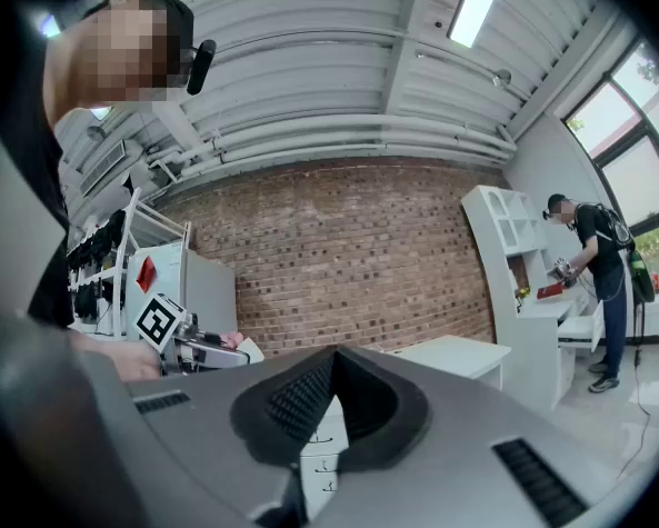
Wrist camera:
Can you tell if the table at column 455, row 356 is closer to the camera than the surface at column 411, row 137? yes
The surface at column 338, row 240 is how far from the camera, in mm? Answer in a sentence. In camera coordinates, the surface at column 338, row 240 has a depth of 1304 mm.
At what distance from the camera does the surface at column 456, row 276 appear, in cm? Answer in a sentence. Relative to the camera, the surface at column 456, row 276 sits at a depth of 121.3 cm.
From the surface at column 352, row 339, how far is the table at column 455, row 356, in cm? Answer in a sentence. Taking depth into account, the surface at column 352, row 339 and the table at column 455, row 356 are 66.9 cm apart.
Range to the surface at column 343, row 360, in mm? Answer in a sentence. Measured from the camera, the surface at column 343, row 360 is 92 mm away.
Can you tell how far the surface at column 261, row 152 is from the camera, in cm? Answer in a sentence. Relative to the camera, the surface at column 261, row 152 sits at a depth of 130.7 cm.
